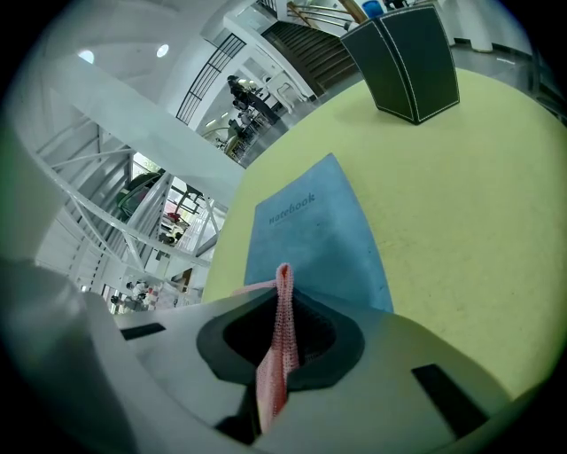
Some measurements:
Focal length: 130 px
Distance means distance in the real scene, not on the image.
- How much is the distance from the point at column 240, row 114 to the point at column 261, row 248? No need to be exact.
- 583 cm
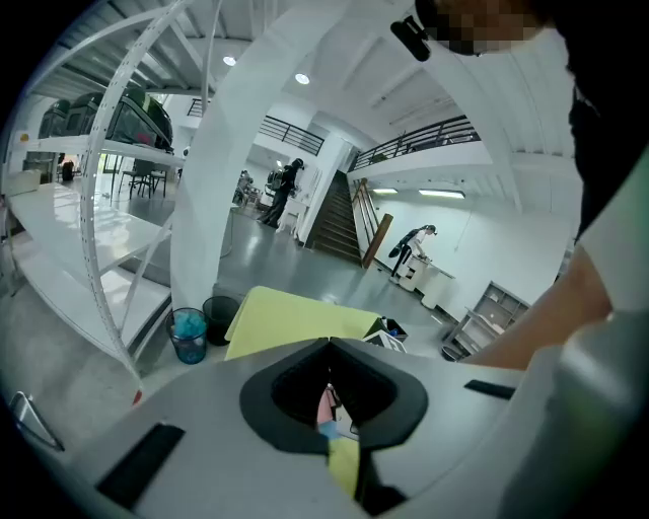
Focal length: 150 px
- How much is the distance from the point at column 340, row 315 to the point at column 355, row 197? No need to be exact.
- 447 cm
